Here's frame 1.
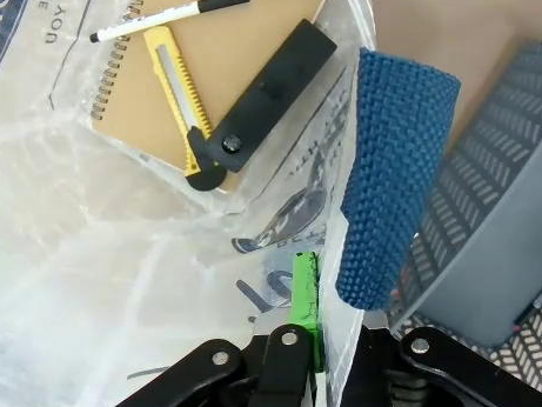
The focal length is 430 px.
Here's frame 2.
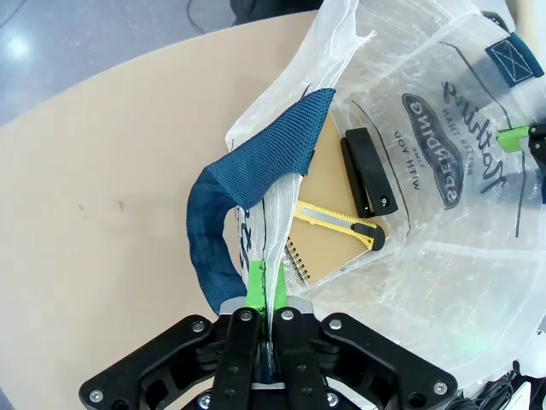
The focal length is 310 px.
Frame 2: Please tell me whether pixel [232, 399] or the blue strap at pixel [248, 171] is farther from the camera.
blue strap at pixel [248, 171]

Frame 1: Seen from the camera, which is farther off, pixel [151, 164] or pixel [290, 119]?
pixel [151, 164]

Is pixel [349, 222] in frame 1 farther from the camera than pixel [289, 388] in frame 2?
Yep.

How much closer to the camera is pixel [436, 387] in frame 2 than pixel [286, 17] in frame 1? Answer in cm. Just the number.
25.1

